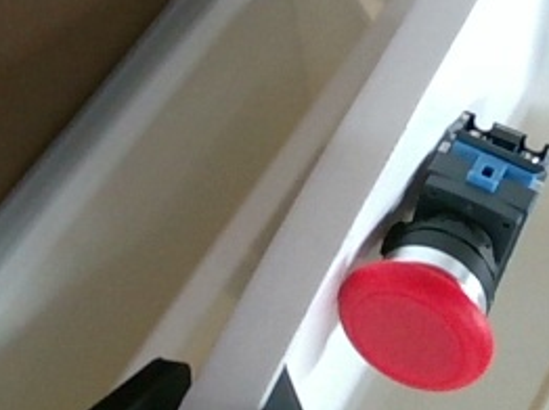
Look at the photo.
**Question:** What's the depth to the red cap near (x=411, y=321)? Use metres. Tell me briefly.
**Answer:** The red cap near (x=411, y=321) appears at a camera distance of 0.182 metres.

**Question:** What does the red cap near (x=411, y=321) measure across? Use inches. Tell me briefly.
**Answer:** Side to side, the width of the red cap near (x=411, y=321) is about 1.5 inches.

